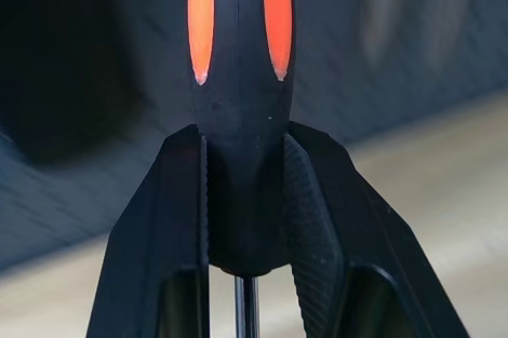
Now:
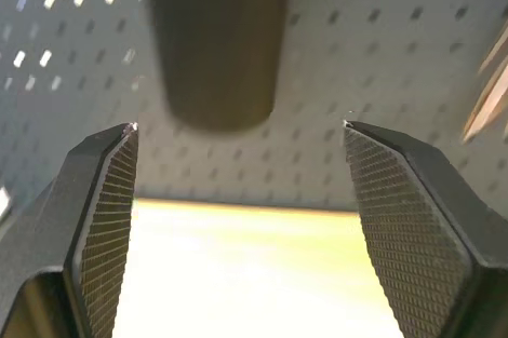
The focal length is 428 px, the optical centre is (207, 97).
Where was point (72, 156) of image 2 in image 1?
on the gripper
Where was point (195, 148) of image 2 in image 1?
[93, 177]
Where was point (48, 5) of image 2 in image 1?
out of view
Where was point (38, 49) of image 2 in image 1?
out of view
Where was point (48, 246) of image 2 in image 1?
on the gripper
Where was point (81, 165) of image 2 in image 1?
on the gripper
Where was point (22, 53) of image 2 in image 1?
out of view
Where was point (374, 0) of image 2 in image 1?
out of view
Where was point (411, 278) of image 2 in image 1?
on the gripper
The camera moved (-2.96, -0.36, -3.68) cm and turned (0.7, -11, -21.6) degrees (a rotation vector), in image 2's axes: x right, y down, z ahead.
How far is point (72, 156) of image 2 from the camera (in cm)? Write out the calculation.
Match in image 1: it moves with the camera, so can't triangulate
Depth by eye ≈ 8.1 cm
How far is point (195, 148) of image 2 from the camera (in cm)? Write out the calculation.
Match in image 1: (93, 177)
Lens distortion: small
Without the rotation = (93, 177) rotated by (-0.7, 11, 21.6) degrees = (154, 148)
Shift in x = 154 - 195 = -41 px
Pixels from centre = 154 - 207 = -53 px
Depth = (focal length · move right - pixels from centre · move ahead) / shift = (428 · (-2.96) - (-53) · (-3.68)) / (-41) = (-1266.88 - 195.04) / (-41) = -1461.92 / (-41) = 35.7 cm
